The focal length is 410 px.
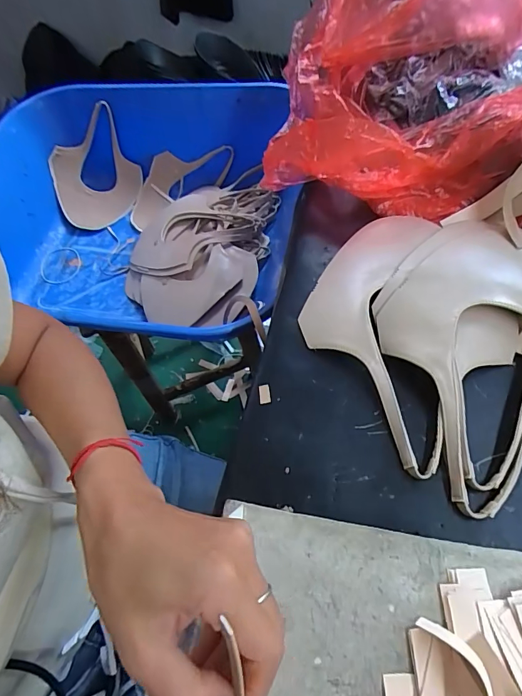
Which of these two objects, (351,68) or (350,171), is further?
(351,68)

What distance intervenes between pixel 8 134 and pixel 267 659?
936 millimetres

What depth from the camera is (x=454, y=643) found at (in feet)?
0.777

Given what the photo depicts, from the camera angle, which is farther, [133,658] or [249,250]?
[249,250]

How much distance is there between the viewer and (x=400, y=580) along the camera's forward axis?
0.259m

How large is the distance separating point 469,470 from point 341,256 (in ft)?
0.700

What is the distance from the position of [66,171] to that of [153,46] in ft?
3.089

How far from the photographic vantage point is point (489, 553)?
0.262 meters

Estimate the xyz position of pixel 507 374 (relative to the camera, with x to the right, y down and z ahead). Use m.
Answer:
(0.200, 0.021, 0.340)

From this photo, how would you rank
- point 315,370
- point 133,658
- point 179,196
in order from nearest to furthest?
point 133,658, point 315,370, point 179,196

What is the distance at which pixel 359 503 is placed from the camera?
0.306m

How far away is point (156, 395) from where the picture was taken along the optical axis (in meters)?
1.019

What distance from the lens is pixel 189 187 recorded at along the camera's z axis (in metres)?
0.856

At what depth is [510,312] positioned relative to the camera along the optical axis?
34.4 cm

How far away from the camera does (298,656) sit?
24.6 centimetres

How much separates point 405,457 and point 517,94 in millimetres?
340

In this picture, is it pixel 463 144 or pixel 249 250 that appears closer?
pixel 463 144

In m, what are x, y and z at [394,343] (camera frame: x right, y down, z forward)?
(0.111, -0.004, 0.345)

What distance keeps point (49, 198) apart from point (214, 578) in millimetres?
857

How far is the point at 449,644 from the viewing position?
0.237 metres

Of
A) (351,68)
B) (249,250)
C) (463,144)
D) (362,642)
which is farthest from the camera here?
(249,250)

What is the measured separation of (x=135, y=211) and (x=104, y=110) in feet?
0.644

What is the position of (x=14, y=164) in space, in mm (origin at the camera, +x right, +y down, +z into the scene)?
(-474, -353, 780)
